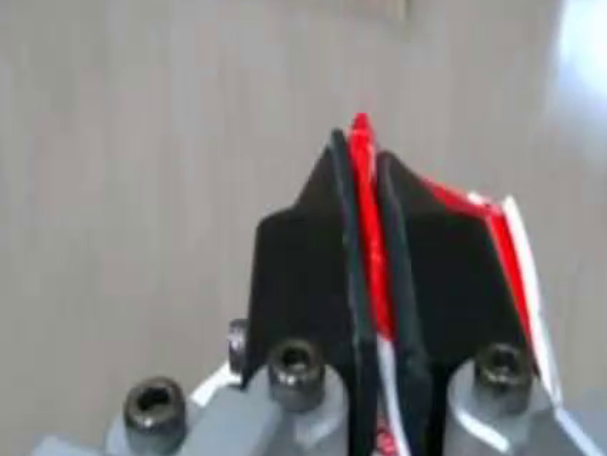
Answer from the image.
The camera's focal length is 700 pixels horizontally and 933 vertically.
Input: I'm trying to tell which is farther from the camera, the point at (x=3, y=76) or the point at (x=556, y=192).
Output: The point at (x=3, y=76), I'd say.
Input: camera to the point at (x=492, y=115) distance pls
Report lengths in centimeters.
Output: Looks like 38.1 centimeters.
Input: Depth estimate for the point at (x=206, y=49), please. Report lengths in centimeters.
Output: Maybe 40.5 centimeters.
